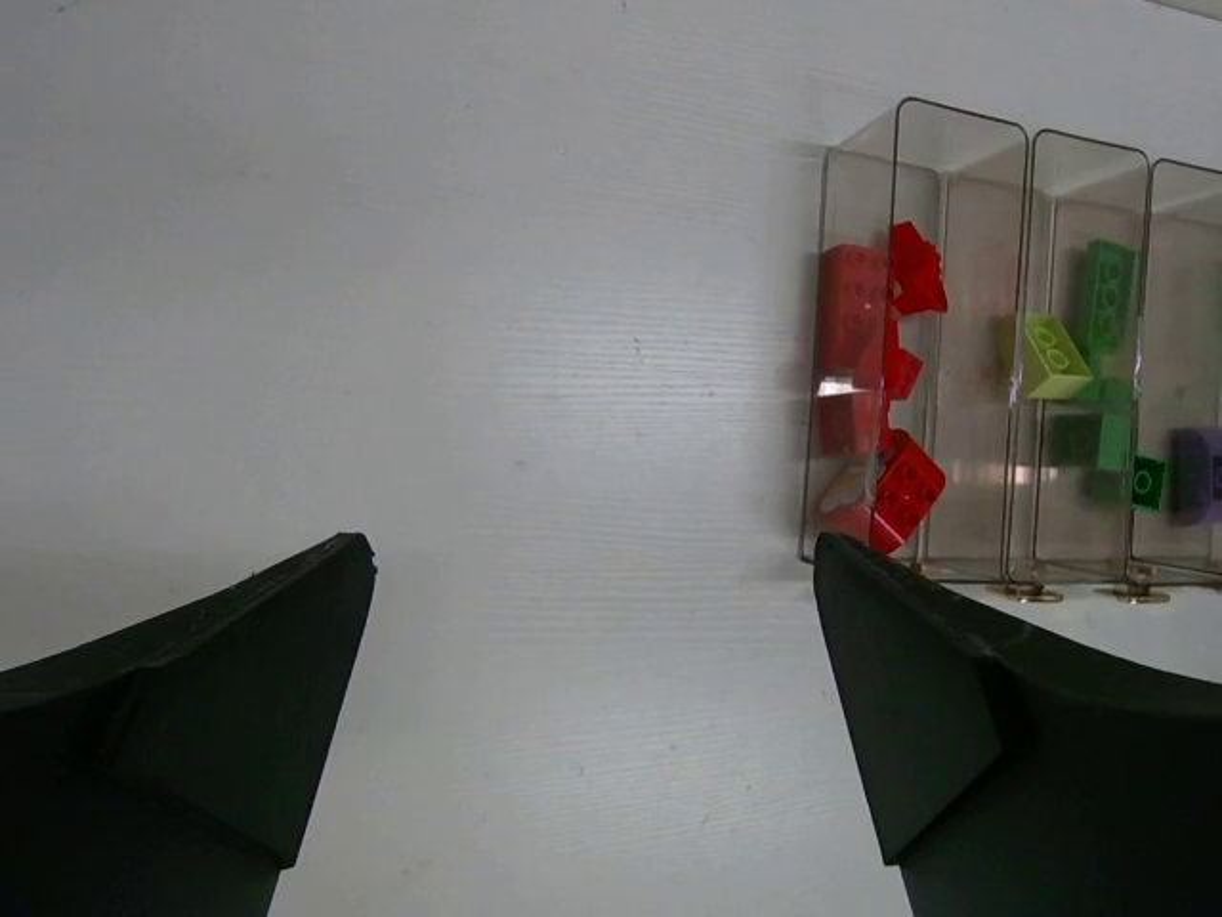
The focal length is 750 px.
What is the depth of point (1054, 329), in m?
0.43
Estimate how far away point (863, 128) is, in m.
0.37
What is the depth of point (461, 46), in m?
0.34
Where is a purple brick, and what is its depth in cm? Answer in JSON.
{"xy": [1194, 507], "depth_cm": 46.7}
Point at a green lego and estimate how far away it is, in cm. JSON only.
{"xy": [1110, 268], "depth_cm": 44.0}
